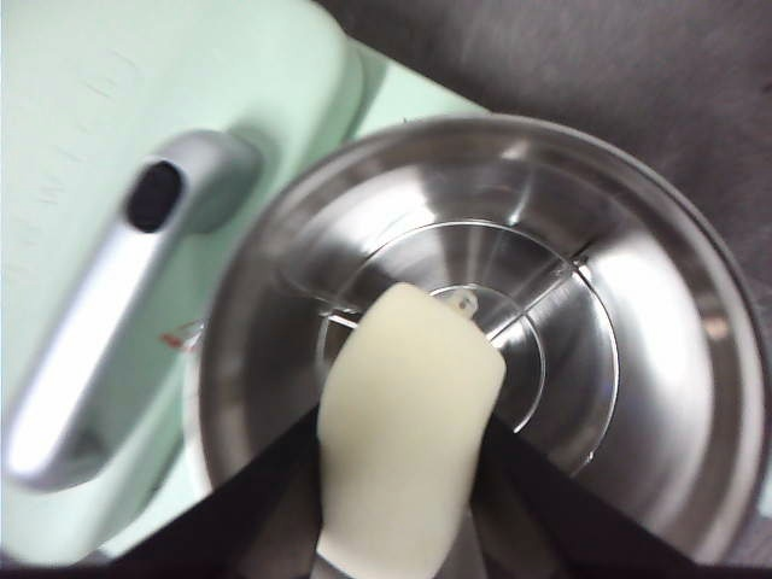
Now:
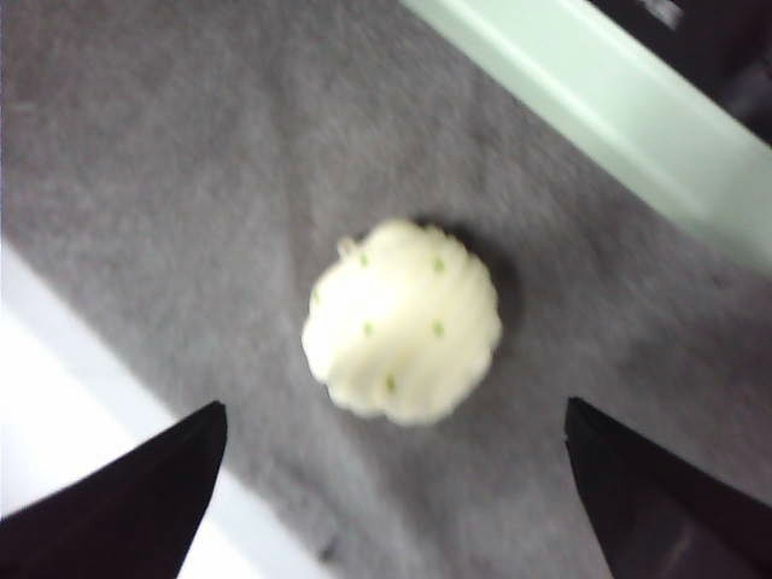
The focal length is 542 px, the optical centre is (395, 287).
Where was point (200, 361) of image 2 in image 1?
out of view
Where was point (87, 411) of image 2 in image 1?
out of view
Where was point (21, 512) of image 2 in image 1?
on the gripper
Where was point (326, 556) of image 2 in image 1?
out of view
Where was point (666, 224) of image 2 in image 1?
out of view
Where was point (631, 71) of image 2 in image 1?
out of view
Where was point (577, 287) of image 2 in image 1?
out of view
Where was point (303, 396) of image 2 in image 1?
out of view
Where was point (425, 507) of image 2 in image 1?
out of view
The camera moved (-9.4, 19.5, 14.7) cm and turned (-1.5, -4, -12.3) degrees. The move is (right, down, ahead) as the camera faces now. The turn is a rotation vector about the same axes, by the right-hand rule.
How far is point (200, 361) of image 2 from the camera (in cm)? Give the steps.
Same point in image 1: out of view, so can't triangulate
Depth by eye ≈ 18.7 cm
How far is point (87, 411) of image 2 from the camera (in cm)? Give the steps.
Same point in image 1: out of view, so can't triangulate
Depth by eye ≈ 19.7 cm
